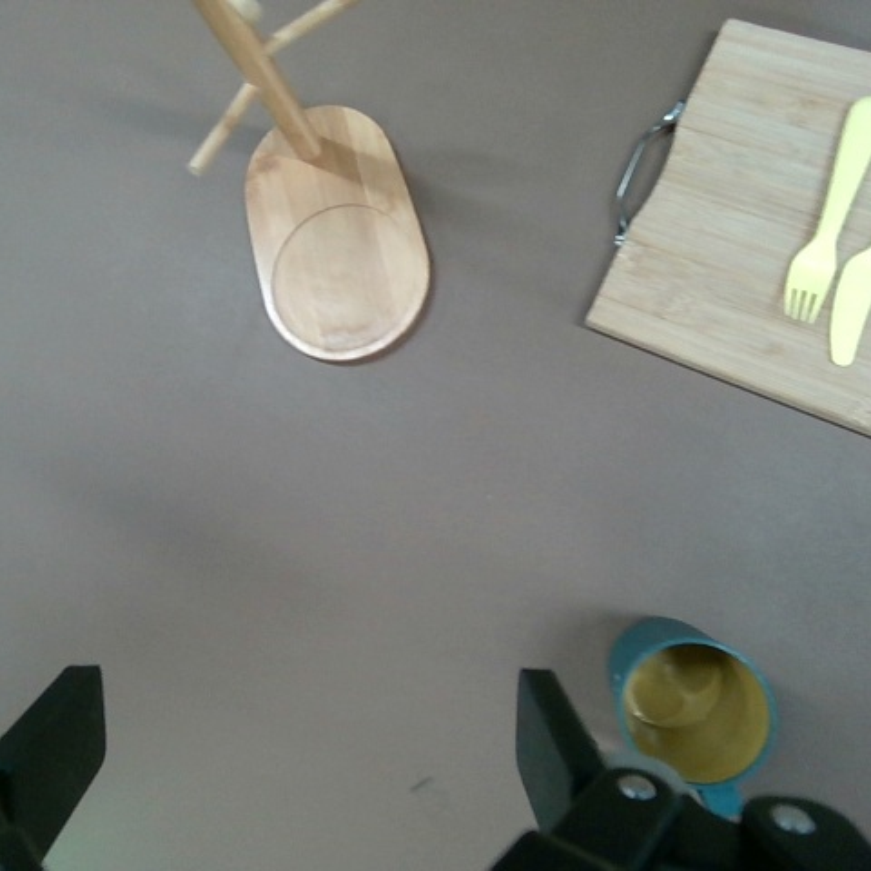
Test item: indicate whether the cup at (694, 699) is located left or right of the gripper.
right
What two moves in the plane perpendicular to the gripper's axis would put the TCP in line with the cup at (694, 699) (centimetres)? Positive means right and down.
23.5, 13.3
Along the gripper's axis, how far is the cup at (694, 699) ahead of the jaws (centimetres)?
28.8
